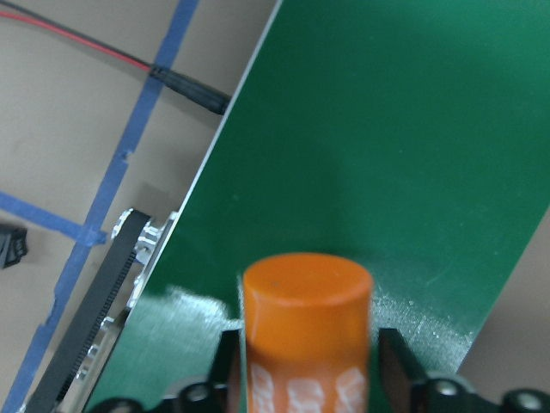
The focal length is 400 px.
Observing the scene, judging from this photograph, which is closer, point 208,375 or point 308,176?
point 208,375

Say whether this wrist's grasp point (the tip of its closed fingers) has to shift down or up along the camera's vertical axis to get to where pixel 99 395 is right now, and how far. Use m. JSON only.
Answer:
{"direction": "down", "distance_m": 0.026}

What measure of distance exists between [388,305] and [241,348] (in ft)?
0.234

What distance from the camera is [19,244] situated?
0.747 ft

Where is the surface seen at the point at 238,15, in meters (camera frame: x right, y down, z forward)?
(-0.022, -0.112, 0.231)

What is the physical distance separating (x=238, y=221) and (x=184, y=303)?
0.143 feet

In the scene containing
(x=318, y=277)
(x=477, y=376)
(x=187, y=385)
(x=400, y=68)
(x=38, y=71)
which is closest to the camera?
(x=187, y=385)

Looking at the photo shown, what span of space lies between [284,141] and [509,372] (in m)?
0.239

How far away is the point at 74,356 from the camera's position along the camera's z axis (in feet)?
0.609

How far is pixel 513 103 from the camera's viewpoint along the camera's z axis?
17.7 cm

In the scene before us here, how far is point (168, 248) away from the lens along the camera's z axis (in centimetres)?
17.2

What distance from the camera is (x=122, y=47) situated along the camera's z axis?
227mm

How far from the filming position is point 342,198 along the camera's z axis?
17.6 centimetres

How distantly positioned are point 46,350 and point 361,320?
0.207m

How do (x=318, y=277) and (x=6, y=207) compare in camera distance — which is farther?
(x=6, y=207)

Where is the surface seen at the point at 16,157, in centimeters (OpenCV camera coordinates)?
(-15.0, -2.9, 22.9)

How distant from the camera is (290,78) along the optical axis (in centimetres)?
16.7

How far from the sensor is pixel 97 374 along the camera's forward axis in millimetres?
179

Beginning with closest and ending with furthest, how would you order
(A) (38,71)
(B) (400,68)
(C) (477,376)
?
(B) (400,68)
(A) (38,71)
(C) (477,376)

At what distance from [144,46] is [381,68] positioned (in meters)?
0.138

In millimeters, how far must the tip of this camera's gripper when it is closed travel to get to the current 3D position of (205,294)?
51

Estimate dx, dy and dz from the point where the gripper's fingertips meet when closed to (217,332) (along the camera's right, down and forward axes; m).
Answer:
(-0.039, -0.002, 0.019)

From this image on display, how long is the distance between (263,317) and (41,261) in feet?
0.555

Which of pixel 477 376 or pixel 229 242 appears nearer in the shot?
pixel 229 242

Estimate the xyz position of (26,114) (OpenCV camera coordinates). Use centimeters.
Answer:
(-14.3, -5.4, 22.7)

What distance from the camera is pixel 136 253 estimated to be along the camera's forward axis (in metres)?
0.198

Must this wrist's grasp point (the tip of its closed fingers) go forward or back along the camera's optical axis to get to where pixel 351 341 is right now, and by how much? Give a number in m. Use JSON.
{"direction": "back", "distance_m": 0.024}
